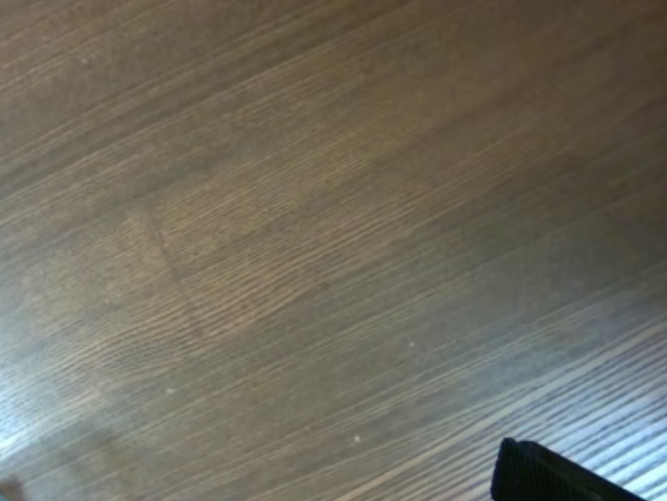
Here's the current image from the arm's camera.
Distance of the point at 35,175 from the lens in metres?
0.328 m from the camera.
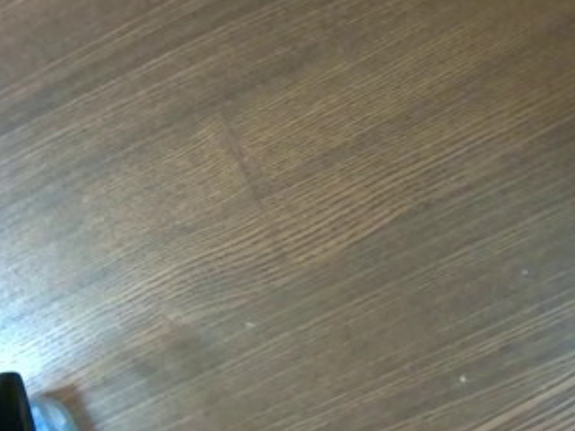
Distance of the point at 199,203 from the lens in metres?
0.351 m from the camera.
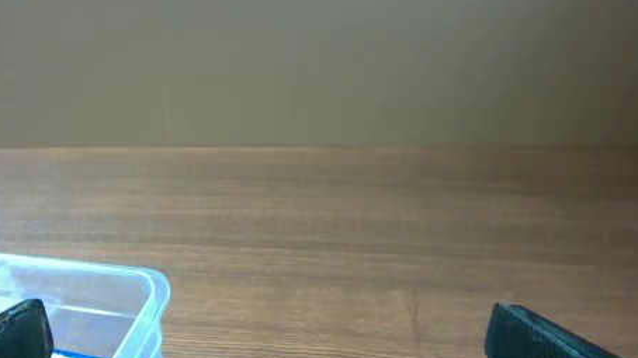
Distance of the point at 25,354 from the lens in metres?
0.082 m from the camera.
